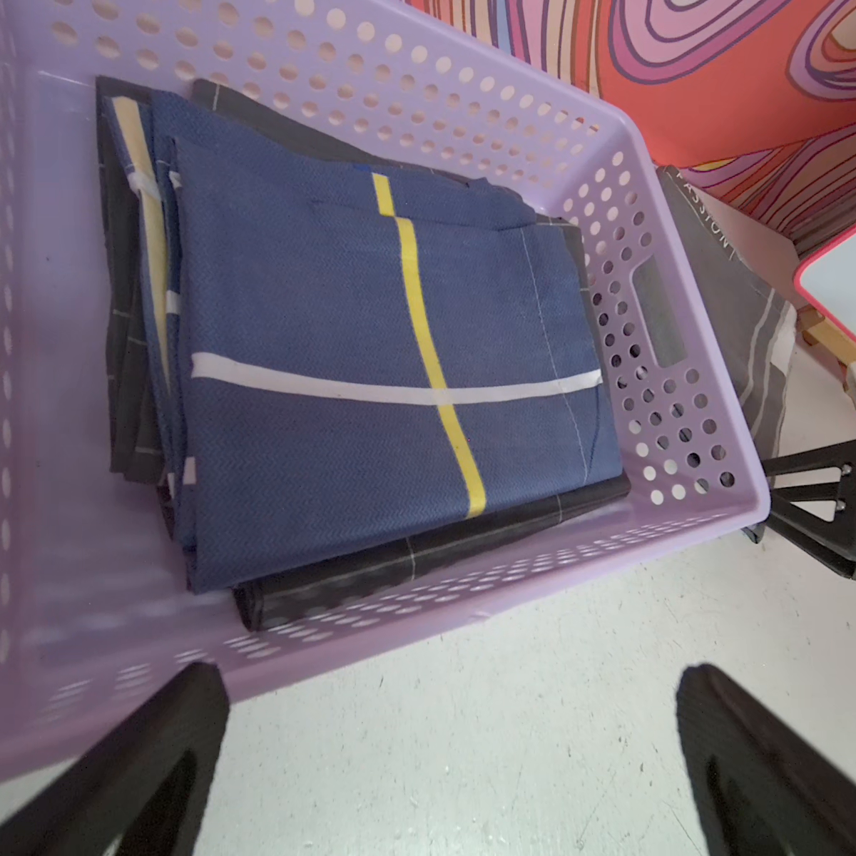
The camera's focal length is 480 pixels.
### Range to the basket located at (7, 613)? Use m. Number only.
0.139

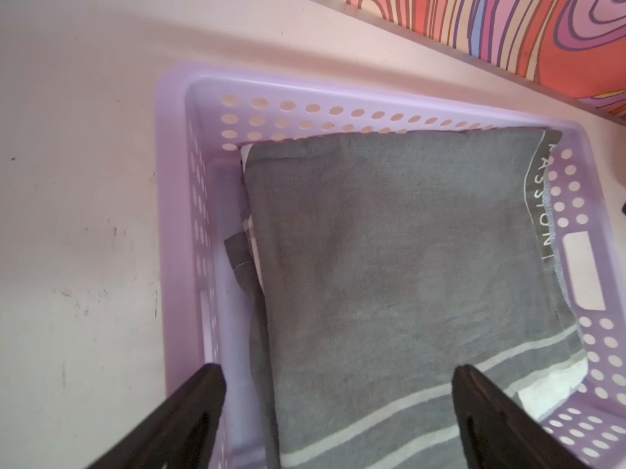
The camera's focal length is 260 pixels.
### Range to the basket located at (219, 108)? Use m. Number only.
0.138

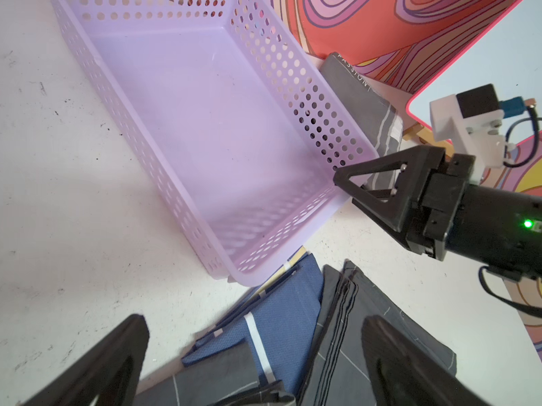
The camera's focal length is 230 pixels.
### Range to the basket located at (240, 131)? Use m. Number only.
0.321

